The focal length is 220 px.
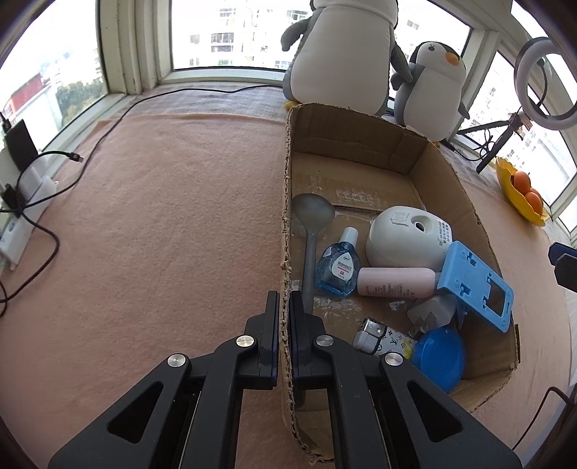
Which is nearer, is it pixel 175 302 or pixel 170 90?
pixel 175 302

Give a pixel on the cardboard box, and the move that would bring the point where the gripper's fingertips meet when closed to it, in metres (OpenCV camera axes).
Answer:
(286, 202), offset (0.001, -0.054, -0.019)

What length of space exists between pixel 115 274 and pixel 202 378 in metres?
0.132

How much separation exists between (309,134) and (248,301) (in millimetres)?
177

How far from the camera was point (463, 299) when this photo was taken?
0.320ft

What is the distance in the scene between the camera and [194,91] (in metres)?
0.332

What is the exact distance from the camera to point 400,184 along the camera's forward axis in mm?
231

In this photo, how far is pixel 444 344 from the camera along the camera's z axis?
10.8 centimetres

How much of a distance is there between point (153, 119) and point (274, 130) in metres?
0.195

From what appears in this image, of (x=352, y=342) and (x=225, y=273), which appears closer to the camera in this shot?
(x=352, y=342)

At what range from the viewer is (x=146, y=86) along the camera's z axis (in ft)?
1.089

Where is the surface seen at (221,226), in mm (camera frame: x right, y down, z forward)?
(-51, -11, 175)

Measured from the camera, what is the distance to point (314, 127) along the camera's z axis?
0.210 metres

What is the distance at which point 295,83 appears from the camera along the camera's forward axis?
282 mm

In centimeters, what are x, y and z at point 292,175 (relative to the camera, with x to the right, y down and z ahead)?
(0.8, -6.1, 20.6)

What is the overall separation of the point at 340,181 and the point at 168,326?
198mm

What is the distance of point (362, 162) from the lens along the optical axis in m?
0.239

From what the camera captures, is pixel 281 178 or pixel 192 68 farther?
pixel 192 68

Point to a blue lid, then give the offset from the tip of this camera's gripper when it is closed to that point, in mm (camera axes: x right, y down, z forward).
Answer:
[437, 355], offset (99, 40, -27)
